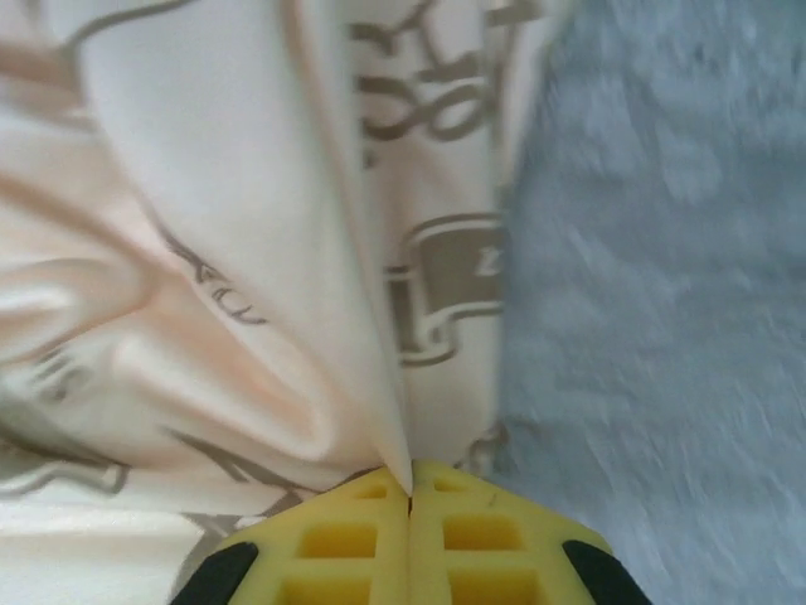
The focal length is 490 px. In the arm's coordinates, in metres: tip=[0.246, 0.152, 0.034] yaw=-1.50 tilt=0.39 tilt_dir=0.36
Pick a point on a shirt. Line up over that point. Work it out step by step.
Shirt: pixel (364, 276)
Going straight down, the gripper lands at: (416, 463)
Error right in the picture ≈ -0.007 m
Error up in the picture ≈ 0.041 m
Picture right, in the arm's axes = (cos(yaw), sin(yaw)) = (cos(-1.50), sin(-1.50)) = (0.071, -0.997)
Picture up, in the arm's axes = (-sin(yaw), cos(yaw)) = (0.997, 0.071)
Move = error right × picture right + error up × picture up = -0.007 × (0.071, -0.997) + 0.041 × (0.997, 0.071) = (0.040, 0.010) m
New position = tip + move = (0.246, 0.152) + (0.040, 0.010) = (0.286, 0.162) m
Distance to move = √(0.040² + 0.010²) = 0.041 m
Lined up before moving (within 0.02 m)? 0.041 ≥ 0.02, so no
